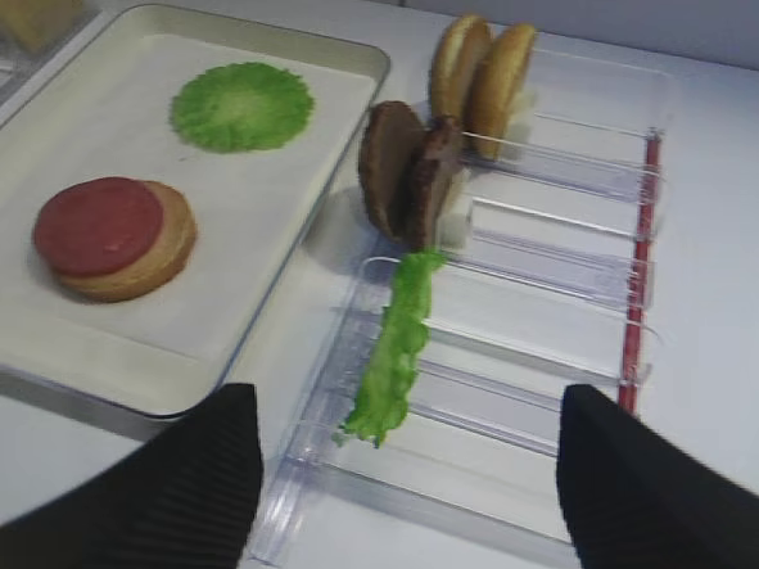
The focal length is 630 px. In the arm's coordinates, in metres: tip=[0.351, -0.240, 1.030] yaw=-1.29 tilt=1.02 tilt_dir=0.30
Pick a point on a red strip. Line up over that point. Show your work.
Red strip: at (632, 347)
Spot straight below the gripper: below the picture
Offset right in the picture ≈ 0.133 m
Offset up in the picture ≈ 0.152 m
Picture right, in the arm's axes = (cos(yaw), sin(yaw)) = (cos(-1.29), sin(-1.29)) = (0.277, -0.961)
Picture up, in the arm's axes = (-sin(yaw), cos(yaw)) = (0.961, 0.277)
Move = offset right × picture right + offset up × picture up = 0.133 × (0.277, -0.961) + 0.152 × (0.961, 0.277) = (0.183, -0.086) m
Goal = tip + move = (0.351, -0.240) + (0.183, -0.086) = (0.534, -0.326) m
Distance to move = √(0.183² + (-0.086)²) = 0.202 m
Lined up to begin with (within 0.02 m)? 0.202 ≥ 0.02, so no
